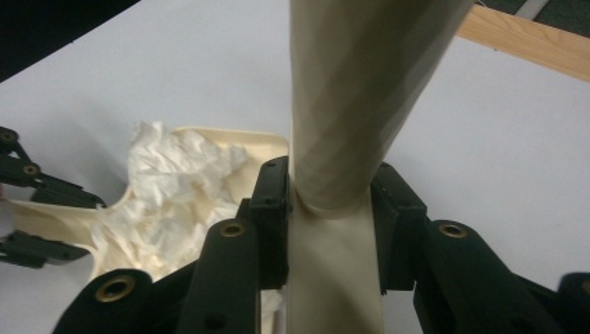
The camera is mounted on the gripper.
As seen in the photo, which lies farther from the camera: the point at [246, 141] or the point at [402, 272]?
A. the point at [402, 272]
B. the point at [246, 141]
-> B
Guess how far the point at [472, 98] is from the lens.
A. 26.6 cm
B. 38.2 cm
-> A
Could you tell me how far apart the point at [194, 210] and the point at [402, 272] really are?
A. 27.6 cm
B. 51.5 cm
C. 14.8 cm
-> C
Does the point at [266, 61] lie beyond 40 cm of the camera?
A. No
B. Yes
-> A
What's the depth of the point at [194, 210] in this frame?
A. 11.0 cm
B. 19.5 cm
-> B
